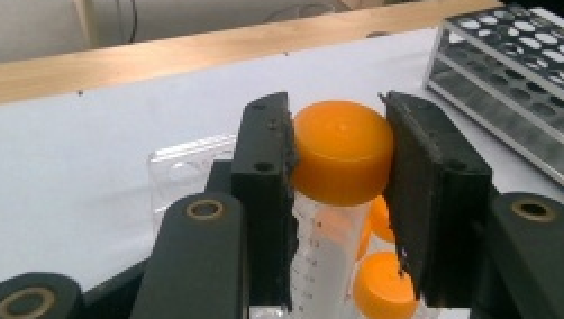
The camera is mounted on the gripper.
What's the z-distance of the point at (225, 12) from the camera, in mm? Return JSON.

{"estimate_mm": 2048}

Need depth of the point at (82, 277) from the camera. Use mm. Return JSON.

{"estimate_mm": 280}

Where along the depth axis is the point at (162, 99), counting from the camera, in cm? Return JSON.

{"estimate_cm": 41.1}

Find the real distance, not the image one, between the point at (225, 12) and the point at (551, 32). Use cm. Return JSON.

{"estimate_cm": 177.7}

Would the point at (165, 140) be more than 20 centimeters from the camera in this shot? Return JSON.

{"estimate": true}

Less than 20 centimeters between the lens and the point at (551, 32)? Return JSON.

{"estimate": false}

